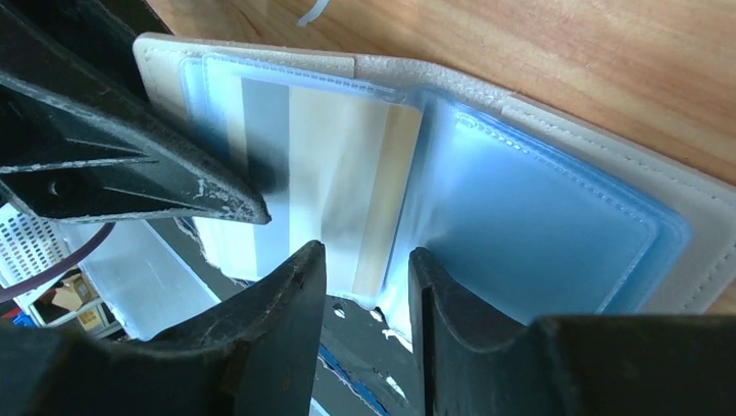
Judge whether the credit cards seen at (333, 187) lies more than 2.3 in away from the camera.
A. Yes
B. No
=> A
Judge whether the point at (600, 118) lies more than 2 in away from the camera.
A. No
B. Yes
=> B
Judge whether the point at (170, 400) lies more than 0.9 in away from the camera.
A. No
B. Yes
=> B
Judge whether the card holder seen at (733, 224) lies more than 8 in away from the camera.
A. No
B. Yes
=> A
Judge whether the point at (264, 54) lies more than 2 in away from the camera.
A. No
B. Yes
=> B
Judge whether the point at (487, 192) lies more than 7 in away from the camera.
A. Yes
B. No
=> B
